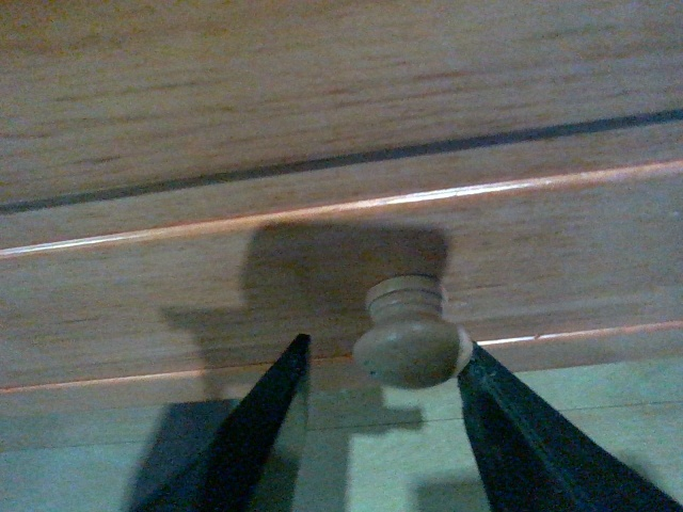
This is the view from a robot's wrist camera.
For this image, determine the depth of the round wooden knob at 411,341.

about 79 millimeters

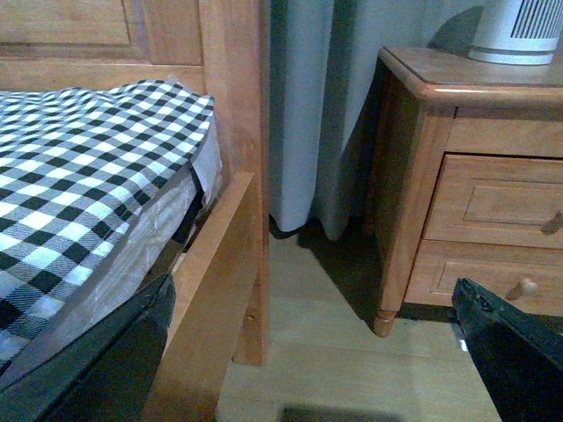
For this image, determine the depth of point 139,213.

about 231 millimeters

